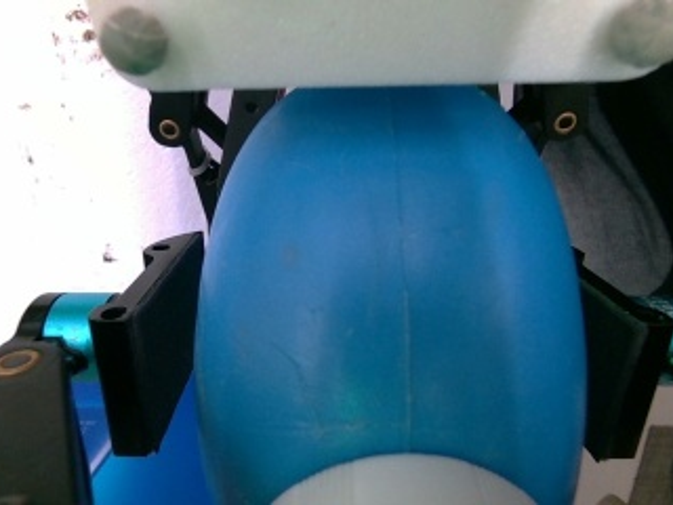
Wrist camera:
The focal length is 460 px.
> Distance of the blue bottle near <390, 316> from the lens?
2.4 inches
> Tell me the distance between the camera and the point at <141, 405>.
3.2 inches
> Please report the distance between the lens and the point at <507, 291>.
2.5 inches
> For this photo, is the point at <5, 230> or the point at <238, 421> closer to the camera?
The point at <238, 421>
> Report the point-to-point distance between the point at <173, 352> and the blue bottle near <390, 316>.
2.1 inches
